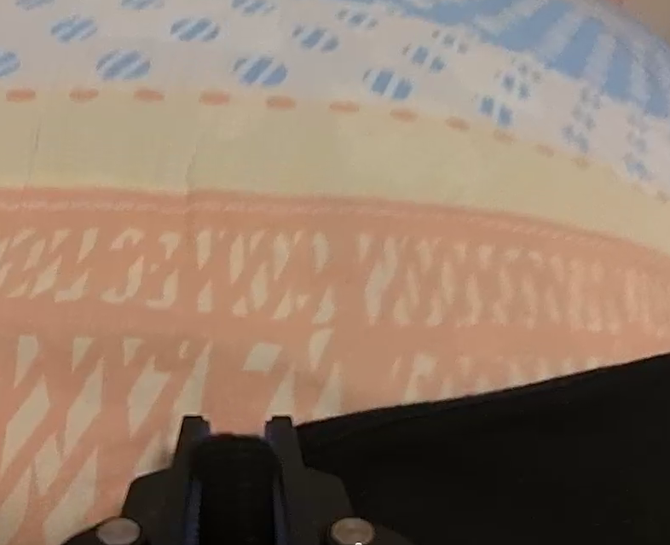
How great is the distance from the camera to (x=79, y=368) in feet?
0.417

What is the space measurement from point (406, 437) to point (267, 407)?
41mm

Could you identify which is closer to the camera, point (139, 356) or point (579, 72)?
point (139, 356)

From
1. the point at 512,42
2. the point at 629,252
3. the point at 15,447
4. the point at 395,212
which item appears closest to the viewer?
the point at 15,447

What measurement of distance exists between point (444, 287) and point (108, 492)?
0.132 meters

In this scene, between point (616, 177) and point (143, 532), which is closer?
point (143, 532)

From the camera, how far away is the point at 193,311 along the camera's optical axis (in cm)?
15.1

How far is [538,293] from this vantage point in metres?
0.208

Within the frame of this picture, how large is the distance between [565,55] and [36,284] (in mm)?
524

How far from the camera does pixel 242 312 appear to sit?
0.156 m

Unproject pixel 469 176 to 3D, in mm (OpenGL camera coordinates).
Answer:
(65, 45, -243)

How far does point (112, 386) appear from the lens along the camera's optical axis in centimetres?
12.7

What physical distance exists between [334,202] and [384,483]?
117mm

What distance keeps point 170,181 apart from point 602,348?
18.8cm

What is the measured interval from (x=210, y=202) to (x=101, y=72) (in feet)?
0.338

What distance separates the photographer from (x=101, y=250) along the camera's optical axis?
6.12 inches

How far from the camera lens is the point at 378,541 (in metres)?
0.074

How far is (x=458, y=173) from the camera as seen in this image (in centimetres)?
24.2

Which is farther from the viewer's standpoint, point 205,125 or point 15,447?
point 205,125

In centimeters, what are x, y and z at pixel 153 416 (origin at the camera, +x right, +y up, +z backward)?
(-4.6, -3.7, -12.6)

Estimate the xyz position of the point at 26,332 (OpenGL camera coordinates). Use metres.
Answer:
(-0.086, -0.016, -0.128)

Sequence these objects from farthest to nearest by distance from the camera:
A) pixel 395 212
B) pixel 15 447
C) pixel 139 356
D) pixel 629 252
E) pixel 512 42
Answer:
1. pixel 512 42
2. pixel 629 252
3. pixel 395 212
4. pixel 139 356
5. pixel 15 447

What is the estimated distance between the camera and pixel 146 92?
21.7 cm
